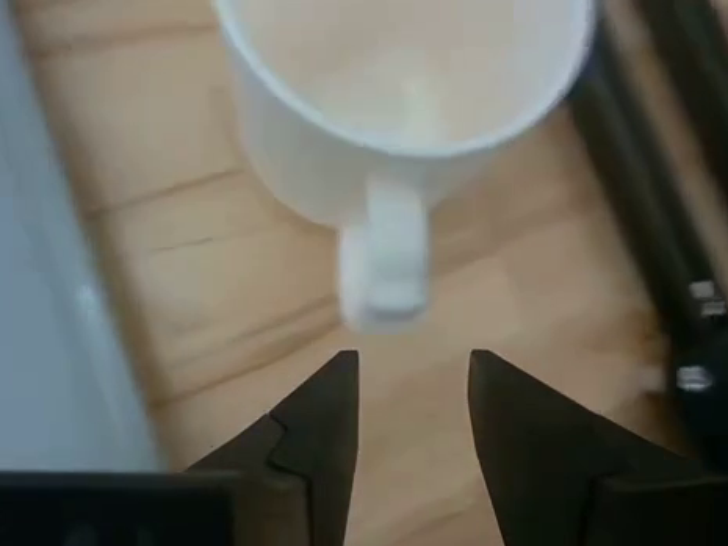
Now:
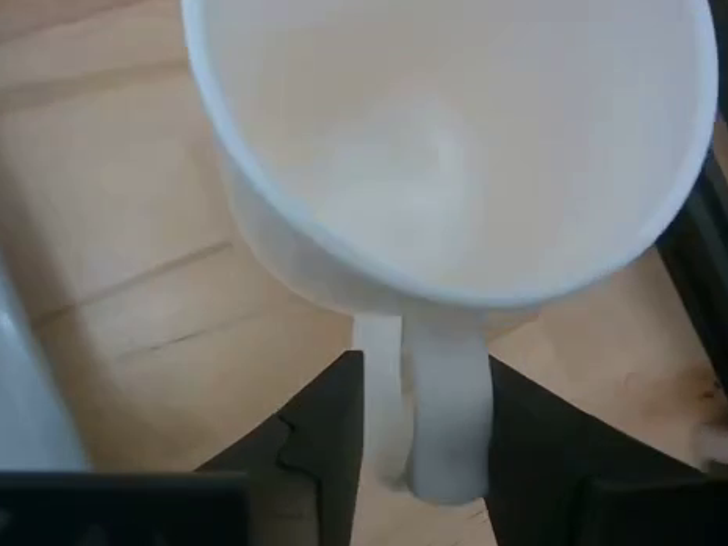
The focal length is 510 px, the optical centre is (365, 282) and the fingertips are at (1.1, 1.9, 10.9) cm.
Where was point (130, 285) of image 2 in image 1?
[158, 197]
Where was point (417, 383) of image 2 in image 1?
[372, 226]
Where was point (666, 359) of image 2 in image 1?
[609, 300]
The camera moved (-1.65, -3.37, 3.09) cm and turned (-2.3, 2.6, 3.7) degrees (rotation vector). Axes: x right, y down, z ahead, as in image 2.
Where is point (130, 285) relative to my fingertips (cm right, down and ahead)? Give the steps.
Match in image 1: (158, 197)
Lens distortion: small
Without the rotation = (158, 197) rotated by (2.3, -2.6, -3.7) degrees = (123, 189)
Parallax in y = 189 − 285 = -96 px
Pixels from centre = 189 − 282 = -93 px
Depth = (focal length × move down − pixels from centre × move ahead) ÷ parallax = (510 × (-3.37) − (-93) × 3.09) ÷ (-96) = (-1718.7 − (-287.37)) ÷ (-96) = -1431.33 ÷ (-96) = 14.9 cm
Right of the camera = (x − centre x) × depth ÷ focal length = (130 − 365) × 14.9 ÷ 510 = -6.9 cm
Down from the camera = (y − centre y) × depth ÷ focal length = (285 − 282) × 14.9 ÷ 510 = 0.1 cm
From the fingertips = (right, down, depth) − fingertips = (-6.9, 0.1, 14.9) − (1.1, 1.9, 10.9) = (-8.0, -1.8, 4.0) cm
Between the fingers? no
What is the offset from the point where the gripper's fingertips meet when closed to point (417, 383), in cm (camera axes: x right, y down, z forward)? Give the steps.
Match in image 1: (372, 226)
Lens distortion: small
Without the rotation = (372, 226) rotated by (2.3, -2.6, -3.7) degrees = (345, 206)
Parallax in y = 206 − 383 = -177 px
Pixels from centre = 206 − 282 = -76 px
Depth = (focal length × move down − pixels from centre × move ahead) ÷ parallax = (510 × (-3.37) − (-76) × 3.09) ÷ (-177) = (-1718.7 − (-234.84)) ÷ (-177) = -1483.86 ÷ (-177) = 8.4 cm
Right of the camera = (x − centre x) × depth ÷ focal length = (417 − 365) × 8.4 ÷ 510 = 0.9 cm
Down from the camera = (y − centre y) × depth ÷ focal length = (383 − 282) × 8.4 ÷ 510 = 1.7 cm
From the fingertips = (right, down, depth) − fingertips = (0.9, 1.7, 8.4) − (1.1, 1.9, 10.9) = (-0.2, -0.2, -2.5) cm
Between the fingers? maybe
